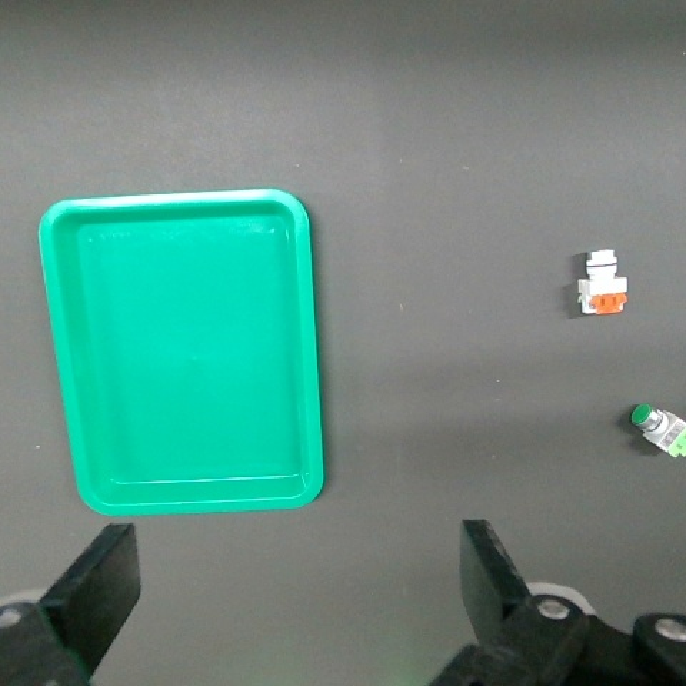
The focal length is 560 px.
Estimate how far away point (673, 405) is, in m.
0.600
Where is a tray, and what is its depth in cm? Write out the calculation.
Location: (182, 350)
Endpoints: (172, 194), (192, 512)
Span in pixels = sqrt((192 - 172)**2 + (512 - 194)**2) = 319 px
True span ~ 33.2 cm
Depth = focal length * true span / span in pixels = 560 * 33.2 / 319 = 58.3 cm
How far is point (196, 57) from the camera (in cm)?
52.6
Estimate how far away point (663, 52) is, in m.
0.526
